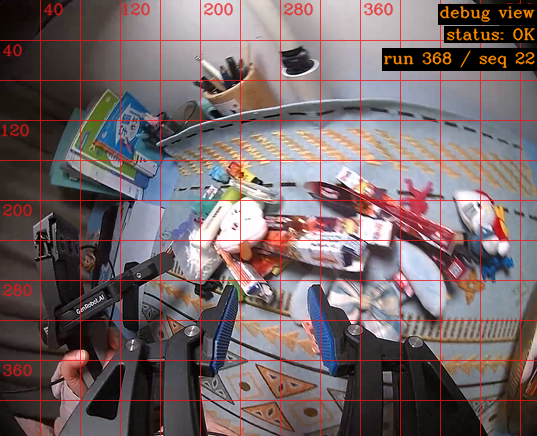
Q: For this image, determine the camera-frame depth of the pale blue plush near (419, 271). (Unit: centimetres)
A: about 14.9 centimeters
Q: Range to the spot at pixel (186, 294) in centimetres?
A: about 32.5 centimeters
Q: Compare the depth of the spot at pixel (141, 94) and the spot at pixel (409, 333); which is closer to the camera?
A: the spot at pixel (409, 333)
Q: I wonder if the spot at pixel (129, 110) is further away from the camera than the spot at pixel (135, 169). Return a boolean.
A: false
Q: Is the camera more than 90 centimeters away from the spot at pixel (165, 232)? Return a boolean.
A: false
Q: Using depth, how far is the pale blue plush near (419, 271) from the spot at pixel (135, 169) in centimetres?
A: about 60.5 centimeters
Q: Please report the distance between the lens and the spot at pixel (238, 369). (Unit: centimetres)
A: about 25.1 centimeters
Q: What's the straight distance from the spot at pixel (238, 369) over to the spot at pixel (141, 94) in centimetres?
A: about 59.8 centimeters
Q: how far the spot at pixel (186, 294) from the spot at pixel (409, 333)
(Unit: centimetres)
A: about 33.5 centimeters
